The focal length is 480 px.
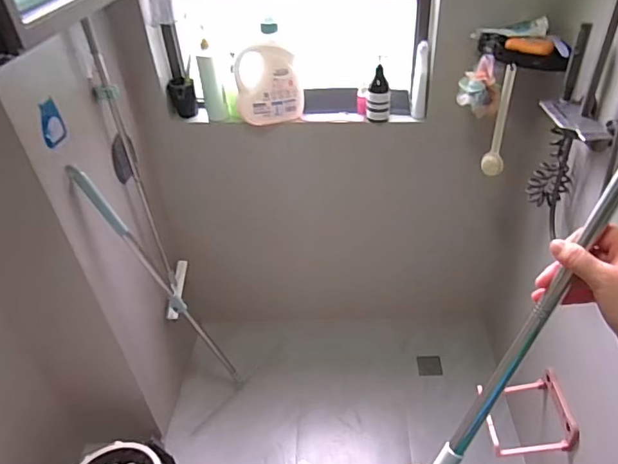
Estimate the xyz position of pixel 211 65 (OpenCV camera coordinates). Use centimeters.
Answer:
(-27.9, -50.1, 153.5)

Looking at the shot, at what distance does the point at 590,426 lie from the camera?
1113 mm

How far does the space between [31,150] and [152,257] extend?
569 mm

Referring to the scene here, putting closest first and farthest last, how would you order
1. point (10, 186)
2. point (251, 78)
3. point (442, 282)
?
point (10, 186), point (251, 78), point (442, 282)

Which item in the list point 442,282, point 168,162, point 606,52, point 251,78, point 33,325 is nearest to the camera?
point 606,52

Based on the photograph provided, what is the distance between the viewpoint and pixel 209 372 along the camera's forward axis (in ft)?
6.630

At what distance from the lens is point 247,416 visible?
5.828 ft

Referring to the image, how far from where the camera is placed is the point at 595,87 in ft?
3.413

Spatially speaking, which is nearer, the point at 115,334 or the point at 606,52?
the point at 606,52

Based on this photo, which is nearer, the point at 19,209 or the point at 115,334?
the point at 19,209

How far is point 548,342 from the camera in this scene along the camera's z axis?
134.0 cm

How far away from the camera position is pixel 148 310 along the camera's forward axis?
1573 millimetres

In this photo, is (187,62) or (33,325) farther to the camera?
(187,62)

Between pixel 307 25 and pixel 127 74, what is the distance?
55.0cm

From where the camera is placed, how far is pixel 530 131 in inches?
61.40

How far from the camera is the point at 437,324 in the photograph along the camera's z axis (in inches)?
76.02

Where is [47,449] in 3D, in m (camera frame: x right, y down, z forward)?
(-0.705, 0.604, 1.386)

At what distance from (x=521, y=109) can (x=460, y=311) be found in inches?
32.07

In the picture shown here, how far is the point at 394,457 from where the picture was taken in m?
1.601

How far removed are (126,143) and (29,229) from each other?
393 mm

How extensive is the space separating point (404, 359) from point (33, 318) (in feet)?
4.385

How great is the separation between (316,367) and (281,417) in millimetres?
352

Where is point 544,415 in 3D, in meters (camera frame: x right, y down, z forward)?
(0.768, 0.596, 1.423)
